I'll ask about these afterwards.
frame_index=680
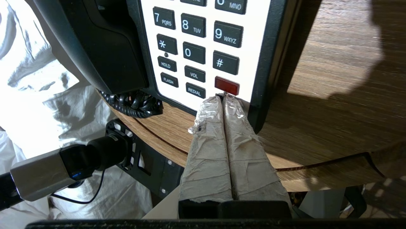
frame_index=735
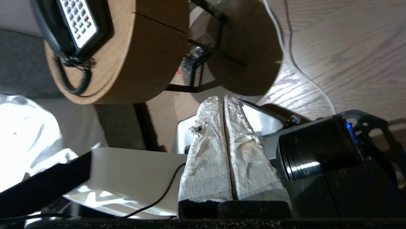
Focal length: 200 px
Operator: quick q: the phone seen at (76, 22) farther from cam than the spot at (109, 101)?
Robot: No.
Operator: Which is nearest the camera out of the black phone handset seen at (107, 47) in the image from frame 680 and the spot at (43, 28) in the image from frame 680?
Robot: The black phone handset seen at (107, 47) in the image from frame 680.
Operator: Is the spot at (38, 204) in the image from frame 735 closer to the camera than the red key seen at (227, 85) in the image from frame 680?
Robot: No.
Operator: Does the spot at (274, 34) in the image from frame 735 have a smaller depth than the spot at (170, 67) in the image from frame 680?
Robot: No.
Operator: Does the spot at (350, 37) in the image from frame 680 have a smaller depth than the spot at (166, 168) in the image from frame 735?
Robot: Yes.
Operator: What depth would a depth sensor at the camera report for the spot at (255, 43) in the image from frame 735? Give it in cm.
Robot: 84 cm.
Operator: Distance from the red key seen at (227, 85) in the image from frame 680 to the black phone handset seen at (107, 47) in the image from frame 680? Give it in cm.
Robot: 8 cm.
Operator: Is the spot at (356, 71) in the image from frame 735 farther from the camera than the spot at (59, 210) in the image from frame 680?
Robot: No.
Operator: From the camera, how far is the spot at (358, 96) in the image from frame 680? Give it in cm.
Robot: 11 cm.
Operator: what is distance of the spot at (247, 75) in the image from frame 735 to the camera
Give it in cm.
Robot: 87 cm.
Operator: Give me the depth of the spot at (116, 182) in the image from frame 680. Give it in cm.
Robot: 86 cm.
